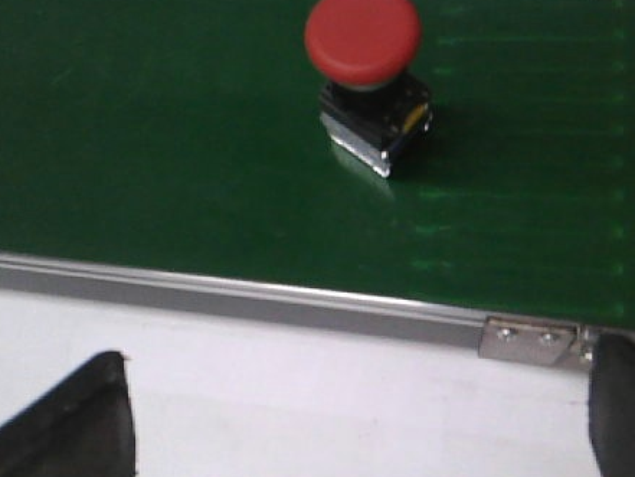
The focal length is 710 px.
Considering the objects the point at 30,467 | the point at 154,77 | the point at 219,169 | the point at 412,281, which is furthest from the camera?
the point at 154,77

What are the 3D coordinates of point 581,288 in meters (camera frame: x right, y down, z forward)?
(0.099, 0.019, 0.264)

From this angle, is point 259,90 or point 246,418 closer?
point 259,90

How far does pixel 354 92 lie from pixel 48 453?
0.630 feet

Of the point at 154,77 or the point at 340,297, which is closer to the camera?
the point at 340,297

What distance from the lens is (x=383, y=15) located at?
231 mm

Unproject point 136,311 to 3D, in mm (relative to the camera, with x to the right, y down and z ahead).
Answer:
(-91, 37, 365)

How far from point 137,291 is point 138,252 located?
0.257 feet

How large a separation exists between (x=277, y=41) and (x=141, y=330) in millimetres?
157

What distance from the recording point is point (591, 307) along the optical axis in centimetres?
26.2

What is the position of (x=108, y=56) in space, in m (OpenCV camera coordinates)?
(-0.097, -0.084, 0.332)

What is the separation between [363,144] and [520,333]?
0.315 ft

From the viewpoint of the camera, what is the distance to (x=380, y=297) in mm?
277

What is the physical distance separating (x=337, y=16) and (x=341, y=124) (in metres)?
0.053

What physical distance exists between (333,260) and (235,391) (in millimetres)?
99

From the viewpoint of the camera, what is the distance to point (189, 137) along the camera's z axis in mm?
311

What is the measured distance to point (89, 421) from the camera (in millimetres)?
99

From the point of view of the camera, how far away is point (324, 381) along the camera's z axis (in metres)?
0.339

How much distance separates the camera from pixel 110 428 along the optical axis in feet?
0.346

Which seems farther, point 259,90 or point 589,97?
point 259,90

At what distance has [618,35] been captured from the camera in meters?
0.296

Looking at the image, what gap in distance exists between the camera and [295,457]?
0.329m

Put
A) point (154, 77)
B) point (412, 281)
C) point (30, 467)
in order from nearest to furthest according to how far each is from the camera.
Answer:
point (30, 467) < point (412, 281) < point (154, 77)
